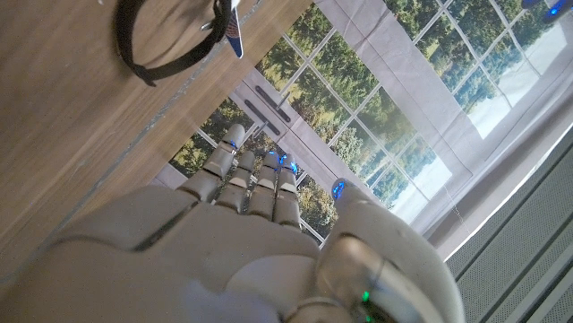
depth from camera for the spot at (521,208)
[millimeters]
about 1183 millimeters

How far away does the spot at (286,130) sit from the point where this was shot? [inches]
about 22.5 inches

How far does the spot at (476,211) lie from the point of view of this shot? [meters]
about 0.679 meters

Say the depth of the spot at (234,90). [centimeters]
about 53.1 centimeters

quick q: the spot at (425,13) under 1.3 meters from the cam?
yes

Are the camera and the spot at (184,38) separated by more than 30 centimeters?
no

